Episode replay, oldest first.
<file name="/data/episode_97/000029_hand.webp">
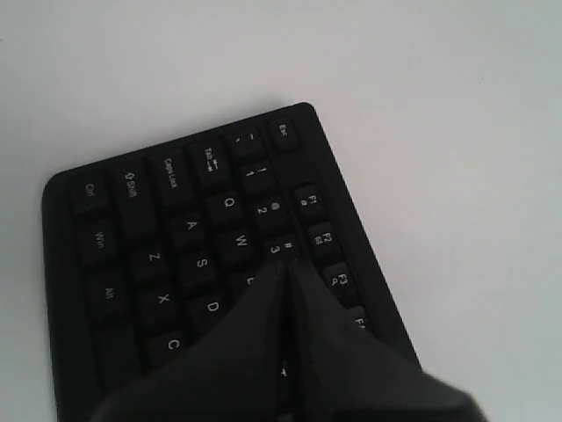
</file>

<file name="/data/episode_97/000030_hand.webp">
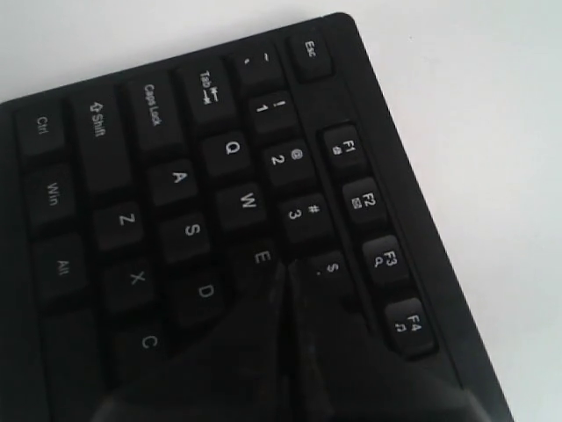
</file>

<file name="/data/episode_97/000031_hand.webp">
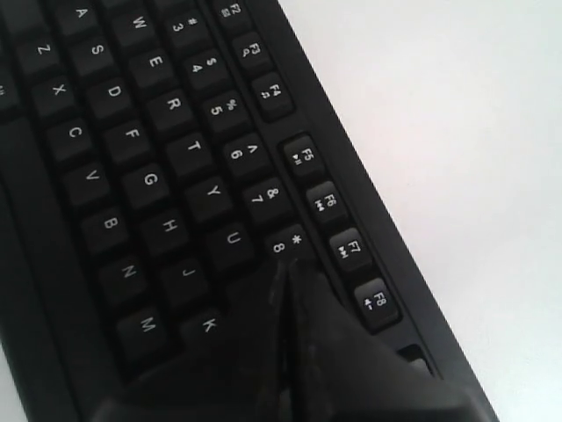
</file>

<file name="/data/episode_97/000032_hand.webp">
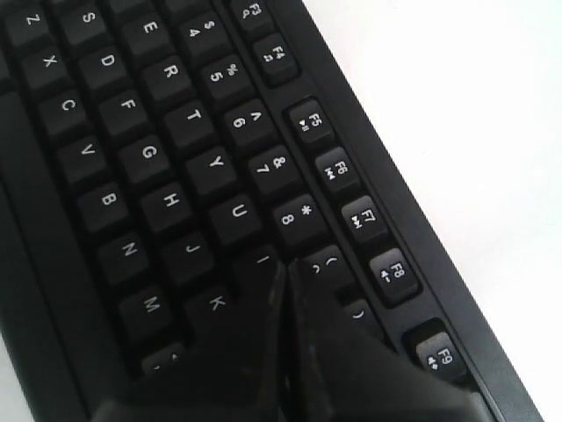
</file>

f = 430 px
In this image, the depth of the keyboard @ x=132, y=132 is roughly 15.4 cm.
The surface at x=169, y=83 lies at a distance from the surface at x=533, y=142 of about 14.3 cm.
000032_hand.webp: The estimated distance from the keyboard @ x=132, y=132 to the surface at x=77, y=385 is 8.4 cm.
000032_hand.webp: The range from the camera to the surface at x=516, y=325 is 16.0 cm.
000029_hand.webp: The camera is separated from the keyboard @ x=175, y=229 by 19.6 cm.
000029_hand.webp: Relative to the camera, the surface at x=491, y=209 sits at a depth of 22.3 cm.
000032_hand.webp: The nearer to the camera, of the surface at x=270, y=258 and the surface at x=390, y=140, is the surface at x=270, y=258.
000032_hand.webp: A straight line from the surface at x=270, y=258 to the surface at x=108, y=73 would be 8.9 cm long.
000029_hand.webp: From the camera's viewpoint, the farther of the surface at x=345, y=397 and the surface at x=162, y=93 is the surface at x=162, y=93.
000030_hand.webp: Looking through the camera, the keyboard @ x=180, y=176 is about 14.2 cm away.
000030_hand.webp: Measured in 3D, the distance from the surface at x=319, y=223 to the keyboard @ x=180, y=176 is 4.8 cm.
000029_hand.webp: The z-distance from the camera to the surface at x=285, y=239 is 19.4 cm.
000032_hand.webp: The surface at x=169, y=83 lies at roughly 15.6 cm from the camera.
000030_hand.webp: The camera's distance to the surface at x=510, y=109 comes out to 17.0 cm.
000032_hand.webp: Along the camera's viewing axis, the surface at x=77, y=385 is 13.6 cm out.
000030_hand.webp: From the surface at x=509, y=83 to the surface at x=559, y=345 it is 9.8 cm.
